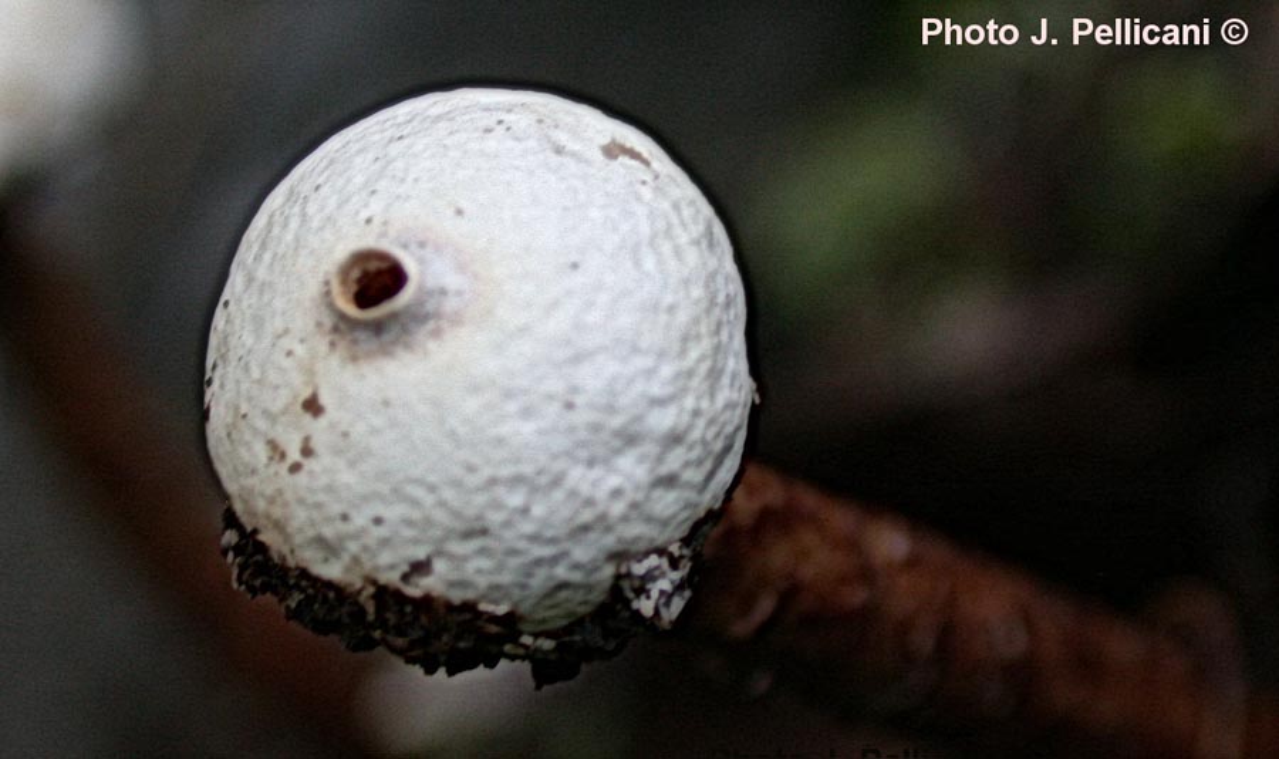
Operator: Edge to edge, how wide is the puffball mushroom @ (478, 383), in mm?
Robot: It measures about 10 mm.
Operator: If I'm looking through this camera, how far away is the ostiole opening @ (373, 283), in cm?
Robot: It's about 3.2 cm away.
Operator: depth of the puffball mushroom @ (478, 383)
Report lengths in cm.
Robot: 3.1 cm from the camera.
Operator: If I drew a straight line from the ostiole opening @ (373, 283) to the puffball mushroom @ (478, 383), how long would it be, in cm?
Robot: My estimate is 0.3 cm.
